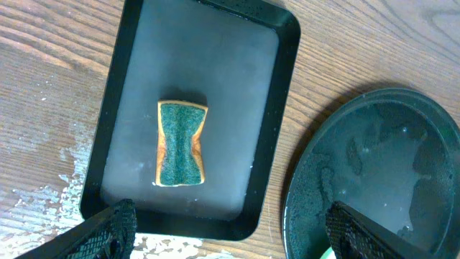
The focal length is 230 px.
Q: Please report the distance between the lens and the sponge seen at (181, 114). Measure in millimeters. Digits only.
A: 248
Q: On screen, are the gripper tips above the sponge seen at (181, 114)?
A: no
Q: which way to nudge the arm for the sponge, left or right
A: left
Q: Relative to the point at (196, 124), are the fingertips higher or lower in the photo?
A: lower
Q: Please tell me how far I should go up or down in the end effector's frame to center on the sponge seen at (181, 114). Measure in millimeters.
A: down: 23
